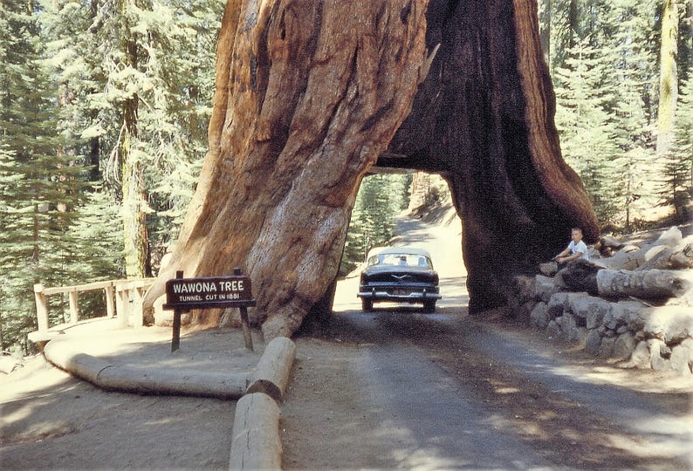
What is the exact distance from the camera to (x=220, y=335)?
9.45 meters

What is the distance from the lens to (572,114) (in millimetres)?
25141

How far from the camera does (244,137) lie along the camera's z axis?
36.6 feet

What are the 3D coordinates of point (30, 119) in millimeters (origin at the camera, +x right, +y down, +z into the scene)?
(-11792, -4343, 20438)

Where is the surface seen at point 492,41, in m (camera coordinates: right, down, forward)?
(3.95, -5.25, 14.81)

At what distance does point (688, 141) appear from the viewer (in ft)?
66.6

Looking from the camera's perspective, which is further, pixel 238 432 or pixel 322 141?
pixel 322 141

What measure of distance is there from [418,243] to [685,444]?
37.7 meters

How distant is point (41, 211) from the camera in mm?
20750

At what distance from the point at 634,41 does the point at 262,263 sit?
4142 centimetres

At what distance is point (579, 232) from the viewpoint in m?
11.2

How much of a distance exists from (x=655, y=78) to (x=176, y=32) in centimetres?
3283

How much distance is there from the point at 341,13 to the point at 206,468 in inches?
346

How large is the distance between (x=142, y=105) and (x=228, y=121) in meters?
8.75

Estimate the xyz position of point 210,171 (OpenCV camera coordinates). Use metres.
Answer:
(-2.92, -1.38, 11.80)

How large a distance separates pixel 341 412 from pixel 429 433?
3.82 feet

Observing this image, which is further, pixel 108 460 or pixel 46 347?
pixel 46 347

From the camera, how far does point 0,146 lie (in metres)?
19.5

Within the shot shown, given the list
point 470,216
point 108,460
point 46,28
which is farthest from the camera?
point 46,28

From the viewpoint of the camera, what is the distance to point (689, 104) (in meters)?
24.5

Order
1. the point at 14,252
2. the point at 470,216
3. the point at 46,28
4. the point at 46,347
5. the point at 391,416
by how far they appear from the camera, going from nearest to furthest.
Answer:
the point at 391,416, the point at 46,347, the point at 470,216, the point at 14,252, the point at 46,28

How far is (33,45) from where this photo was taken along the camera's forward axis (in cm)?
2319

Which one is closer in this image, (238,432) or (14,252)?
(238,432)
